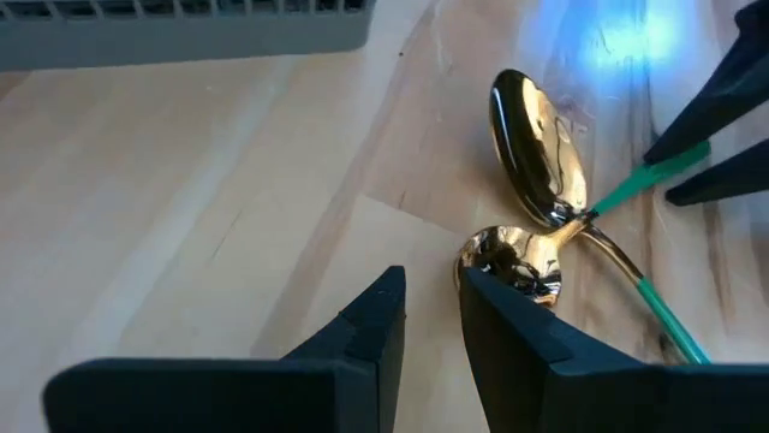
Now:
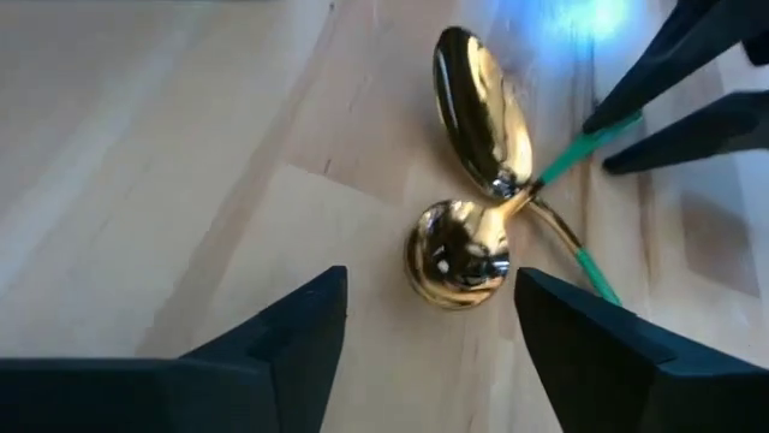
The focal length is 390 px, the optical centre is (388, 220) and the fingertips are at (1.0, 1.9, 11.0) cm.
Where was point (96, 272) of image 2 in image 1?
[216, 282]
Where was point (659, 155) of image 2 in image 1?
[725, 186]
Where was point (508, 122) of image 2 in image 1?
[563, 158]
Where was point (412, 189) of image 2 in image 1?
[477, 220]
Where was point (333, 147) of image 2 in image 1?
[407, 183]
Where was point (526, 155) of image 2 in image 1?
[582, 189]
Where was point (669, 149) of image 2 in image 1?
[736, 180]
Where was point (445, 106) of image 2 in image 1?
[503, 144]
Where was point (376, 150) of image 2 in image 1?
[443, 186]
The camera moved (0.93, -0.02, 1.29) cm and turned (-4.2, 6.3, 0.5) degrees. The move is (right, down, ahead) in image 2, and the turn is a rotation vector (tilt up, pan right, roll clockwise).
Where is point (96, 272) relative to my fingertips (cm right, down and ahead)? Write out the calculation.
Match in image 1: (216, 282)
Lens distortion: small
Corrected for the turn = (216, 282) rotated by (4.2, -6.3, -0.5) degrees = (164, 257)
Disparity in x = 164 - 96 = 68 px
Pixels from centre = 164 - 388 = -224 px
Depth = (focal length * move right - pixels from centre * move ahead) / disparity = (390 * 0.93 - (-224) * 1.29) / 68 = (362.7 - (-288.96)) / 68 = 651.66 / 68 = 9.6 cm
Right of the camera = (x - centre x) * depth / focal length = (96 - 388) * 9.6 / 390 = -7.2 cm
Down from the camera = (y - centre y) * depth / focal length = (272 - 220) * 9.6 / 390 = 1.3 cm
From the fingertips = (right, down, depth) - fingertips = (-7.2, 1.3, 9.6) - (1.0, 1.9, 11.0) = (-8.2, -0.6, -1.4) cm
Between the fingers? no
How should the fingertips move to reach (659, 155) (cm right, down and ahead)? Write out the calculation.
Match in image 1: (725, 186)
Lens distortion: small
Corrected for the turn = (725, 186) rotated by (4.2, -6.3, -0.5) degrees = (658, 158)
Disparity in y = 158 - 155 = 3 px, too small to triangulate
Estimated depth ~ 16.5 cm
Right of the camera = (x - centre x) * depth / focal length = (659 - 388) * 16.5 / 390 = 11.5 cm
Down from the camera = (y - centre y) * depth / focal length = (155 - 220) * 16.5 / 390 = -2.8 cm
From the fingertips = (right, down, depth) - fingertips = (11.5, -2.8, 16.5) - (1.0, 1.9, 11.0) = (10.5, -4.7, 5.5) cm
Between the fingers? no
